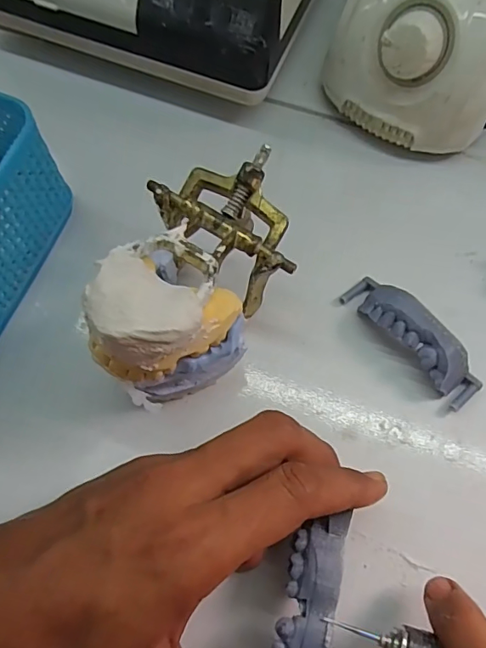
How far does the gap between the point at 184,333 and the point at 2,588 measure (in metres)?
0.108

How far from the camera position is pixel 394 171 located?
303mm

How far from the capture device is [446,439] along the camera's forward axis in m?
0.239

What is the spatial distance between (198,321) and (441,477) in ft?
0.467

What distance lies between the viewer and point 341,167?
1.010 ft

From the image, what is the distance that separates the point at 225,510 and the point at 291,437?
0.042 metres

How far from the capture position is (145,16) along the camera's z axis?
0.279m

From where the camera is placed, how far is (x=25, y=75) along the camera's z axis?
1.138 ft

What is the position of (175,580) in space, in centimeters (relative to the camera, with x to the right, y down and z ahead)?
(-2.2, 8.3, 15.2)

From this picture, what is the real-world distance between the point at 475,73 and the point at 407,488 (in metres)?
0.212

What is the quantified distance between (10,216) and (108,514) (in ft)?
0.504

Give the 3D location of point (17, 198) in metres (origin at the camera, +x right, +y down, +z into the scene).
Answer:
(-0.109, -0.060, 0.241)

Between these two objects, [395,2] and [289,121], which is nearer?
[395,2]

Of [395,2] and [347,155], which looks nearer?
[395,2]

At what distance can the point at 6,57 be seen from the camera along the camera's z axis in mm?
351

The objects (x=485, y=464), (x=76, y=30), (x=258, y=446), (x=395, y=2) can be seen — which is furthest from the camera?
(x=76, y=30)

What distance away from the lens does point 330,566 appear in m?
0.190

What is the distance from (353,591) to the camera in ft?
0.696

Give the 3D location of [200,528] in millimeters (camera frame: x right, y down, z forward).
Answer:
(-14, 69, 159)

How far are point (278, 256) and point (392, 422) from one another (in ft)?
0.339

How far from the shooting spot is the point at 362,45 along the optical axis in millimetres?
278

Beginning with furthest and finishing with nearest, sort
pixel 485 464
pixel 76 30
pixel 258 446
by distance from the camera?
pixel 76 30 → pixel 485 464 → pixel 258 446

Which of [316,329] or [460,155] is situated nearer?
[316,329]
